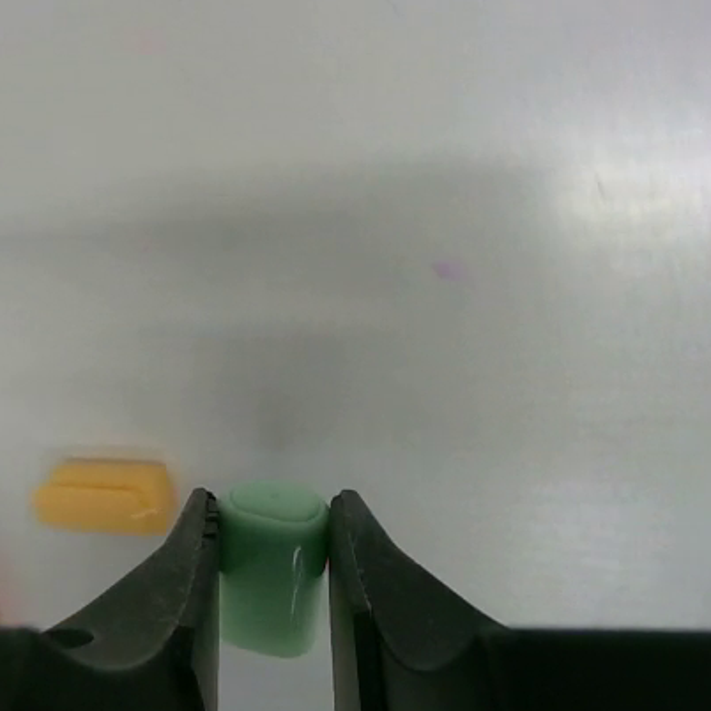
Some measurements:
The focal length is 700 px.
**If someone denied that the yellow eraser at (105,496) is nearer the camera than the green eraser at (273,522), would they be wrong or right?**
right

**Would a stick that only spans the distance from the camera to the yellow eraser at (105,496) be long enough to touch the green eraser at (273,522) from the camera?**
yes

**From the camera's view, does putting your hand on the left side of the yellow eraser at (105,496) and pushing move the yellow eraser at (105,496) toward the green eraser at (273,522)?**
yes

